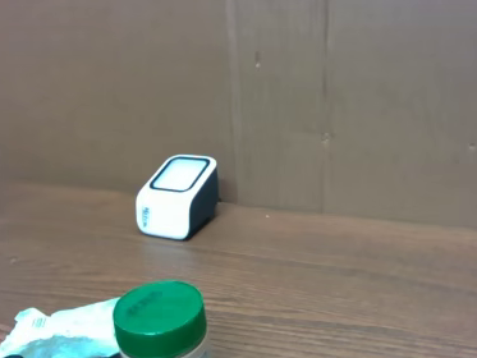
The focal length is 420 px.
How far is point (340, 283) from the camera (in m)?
0.468
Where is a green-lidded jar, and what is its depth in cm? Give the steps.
Location: (159, 315)
Endpoints: (121, 356), (207, 343)
Size in the image = √((207 − 121)² + (356 − 343)²) = 87 px
Real size ≈ 6.0 cm
Depth = focal length × real size ÷ size in the image = 420 × 6.0 ÷ 87 = 29.0 cm
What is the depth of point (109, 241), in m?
0.597
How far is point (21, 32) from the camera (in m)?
0.768
